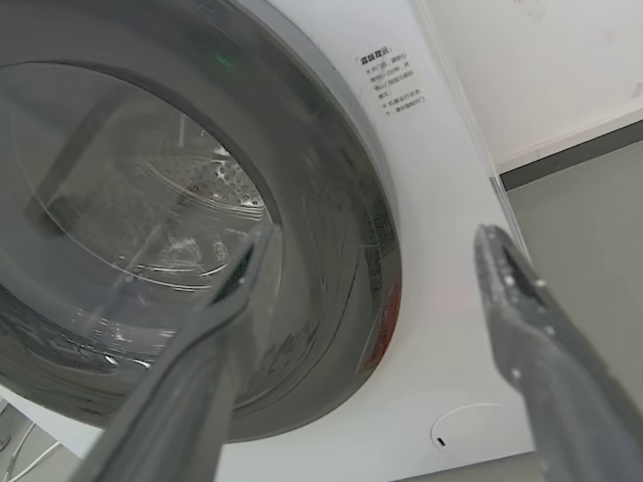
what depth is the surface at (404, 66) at 32.6 cm
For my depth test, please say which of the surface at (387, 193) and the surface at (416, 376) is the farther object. the surface at (416, 376)
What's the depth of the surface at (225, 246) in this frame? 50.8 cm
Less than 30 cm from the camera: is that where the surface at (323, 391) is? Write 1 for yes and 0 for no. 0
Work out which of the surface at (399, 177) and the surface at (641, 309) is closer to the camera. the surface at (399, 177)
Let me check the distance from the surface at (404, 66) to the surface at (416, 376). 32.6 cm
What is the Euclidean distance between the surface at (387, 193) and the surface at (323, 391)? 22.2 cm
